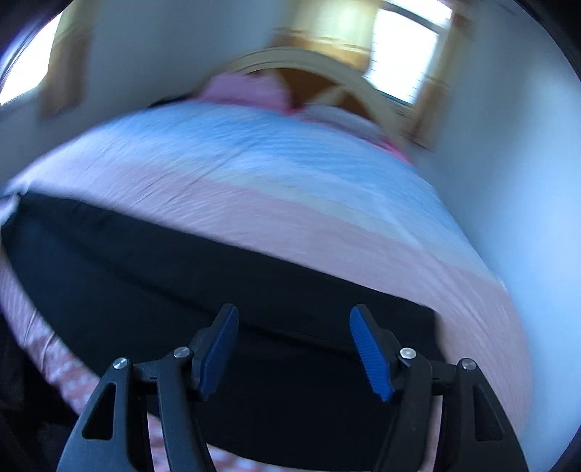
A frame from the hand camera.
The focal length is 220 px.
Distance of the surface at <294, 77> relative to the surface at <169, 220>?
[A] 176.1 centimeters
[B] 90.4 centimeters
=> A
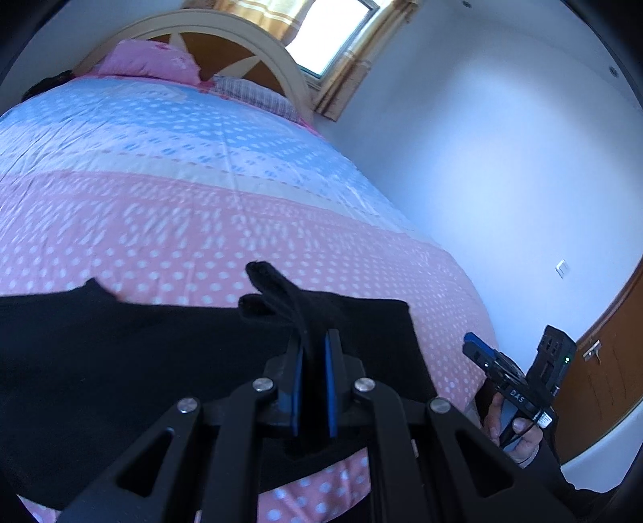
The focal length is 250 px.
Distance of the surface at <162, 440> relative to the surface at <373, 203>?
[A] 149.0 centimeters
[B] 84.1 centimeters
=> B
